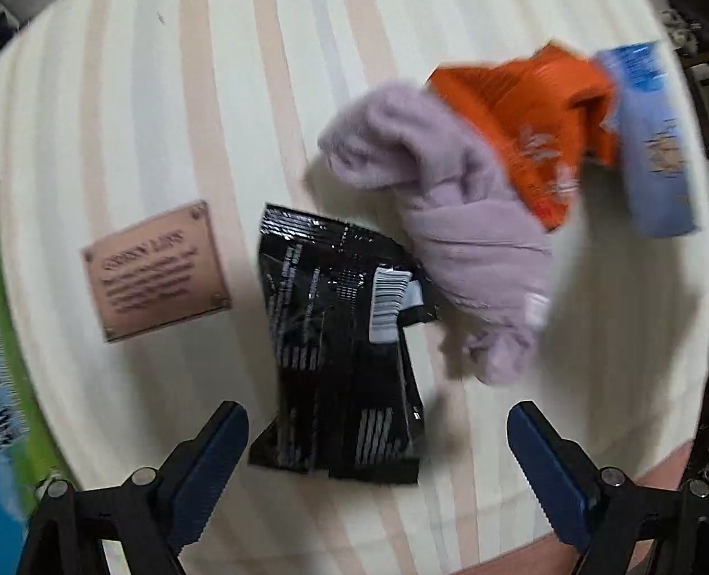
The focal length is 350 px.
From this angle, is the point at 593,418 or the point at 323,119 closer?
the point at 323,119

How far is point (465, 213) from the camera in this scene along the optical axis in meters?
0.102

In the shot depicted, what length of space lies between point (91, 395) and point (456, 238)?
0.596 ft

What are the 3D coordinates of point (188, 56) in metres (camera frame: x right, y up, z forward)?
(-0.075, 0.102, 0.113)

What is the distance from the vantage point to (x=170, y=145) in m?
0.119

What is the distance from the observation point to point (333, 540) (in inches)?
5.89

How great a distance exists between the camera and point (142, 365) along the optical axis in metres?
0.130

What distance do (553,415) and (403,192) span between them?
0.452 feet

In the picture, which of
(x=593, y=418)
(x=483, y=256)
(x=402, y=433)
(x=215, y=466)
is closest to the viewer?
(x=215, y=466)

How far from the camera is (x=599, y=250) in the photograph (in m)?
0.139

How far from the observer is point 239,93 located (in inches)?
4.65

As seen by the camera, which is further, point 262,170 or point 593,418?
point 593,418

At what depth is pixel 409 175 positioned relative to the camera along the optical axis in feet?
0.340

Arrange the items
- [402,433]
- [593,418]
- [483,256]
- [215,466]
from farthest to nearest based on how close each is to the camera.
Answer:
[593,418] → [402,433] → [483,256] → [215,466]

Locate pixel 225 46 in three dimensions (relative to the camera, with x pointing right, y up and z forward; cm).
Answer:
(-5.8, 10.5, 11.4)

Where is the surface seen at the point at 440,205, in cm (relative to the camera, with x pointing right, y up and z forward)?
(2.7, 2.6, 10.4)

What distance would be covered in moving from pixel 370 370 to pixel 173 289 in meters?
0.086

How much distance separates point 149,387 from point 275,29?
167 millimetres

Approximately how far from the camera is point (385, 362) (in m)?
0.124

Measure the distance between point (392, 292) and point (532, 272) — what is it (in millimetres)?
50

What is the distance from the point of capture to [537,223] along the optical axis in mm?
105

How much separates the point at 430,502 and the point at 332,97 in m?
0.196

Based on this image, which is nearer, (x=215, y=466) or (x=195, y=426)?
(x=215, y=466)
